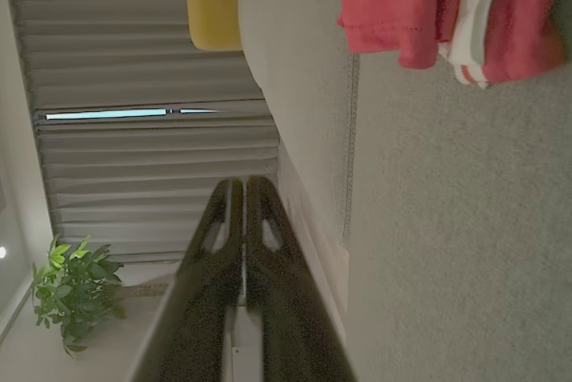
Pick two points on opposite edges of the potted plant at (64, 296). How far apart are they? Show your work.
Physical size: about 70.7 cm
Edge pixels: (37, 319), (111, 260)
Apparent size = sqrt((111 - 37)^2 + (319 - 260)^2) = 95 px
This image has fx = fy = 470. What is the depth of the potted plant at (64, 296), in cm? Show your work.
Depth = focal length * physical size / apparent size = 470 * 70.7 / 95 = 349.8 cm
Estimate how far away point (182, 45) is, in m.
3.664
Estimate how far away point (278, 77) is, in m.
0.959
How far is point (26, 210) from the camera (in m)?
4.053
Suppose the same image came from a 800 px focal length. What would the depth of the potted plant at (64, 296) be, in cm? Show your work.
Depth = focal length * physical size / apparent size = 800 * 70.7 / 95 = 595.4 cm
